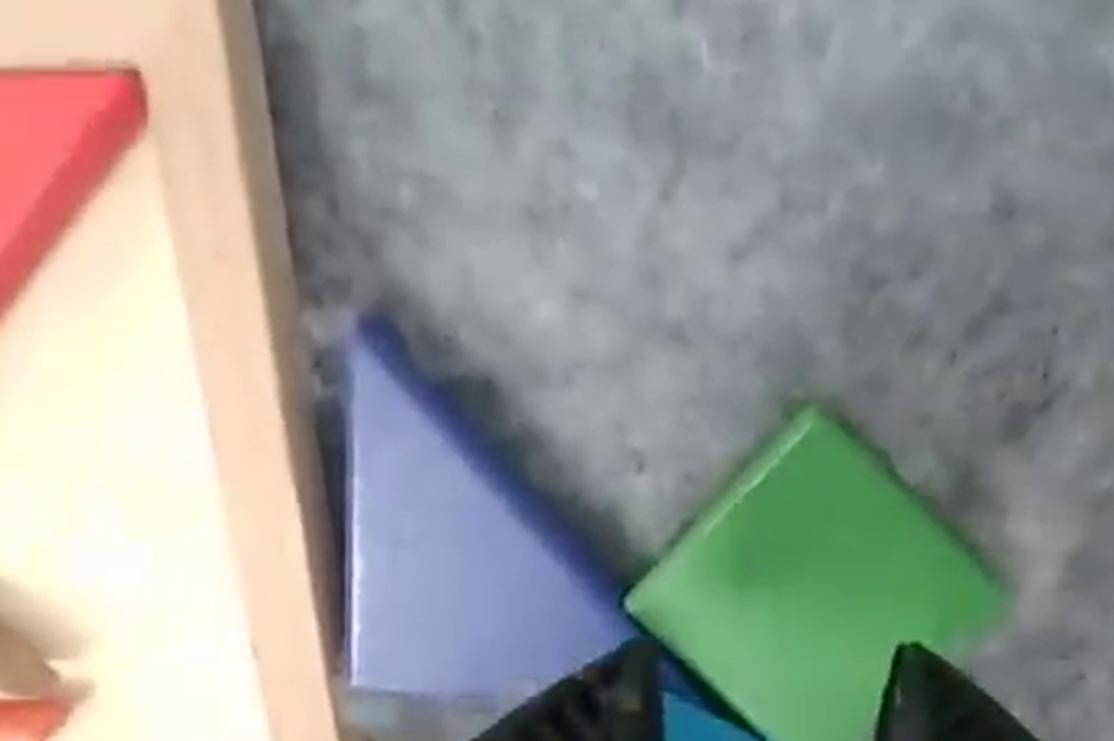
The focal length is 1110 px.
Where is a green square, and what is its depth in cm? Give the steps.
Pixel: (818, 565)
Opposite edges: (722, 692), (916, 497)
Apparent size = √((916 - 722)² + (692 - 497)²) = 275 px
Real size ≈ 3.7 cm
Distance from the camera = focal length · real size / apparent size = 1110 · 3.7 / 275 = 14.9 cm
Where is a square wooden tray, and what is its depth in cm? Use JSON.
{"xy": [136, 496], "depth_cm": 14.2}
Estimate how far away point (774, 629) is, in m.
0.147
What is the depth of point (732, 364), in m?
0.138
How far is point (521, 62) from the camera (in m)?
0.126
